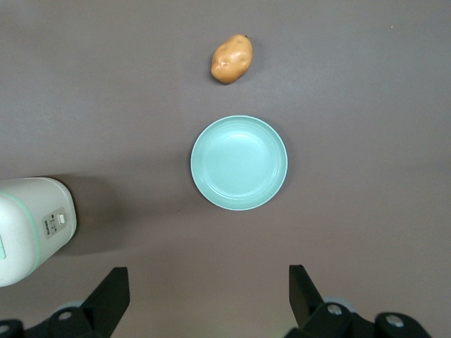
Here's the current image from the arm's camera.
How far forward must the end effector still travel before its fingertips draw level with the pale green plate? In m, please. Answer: 0.425 m
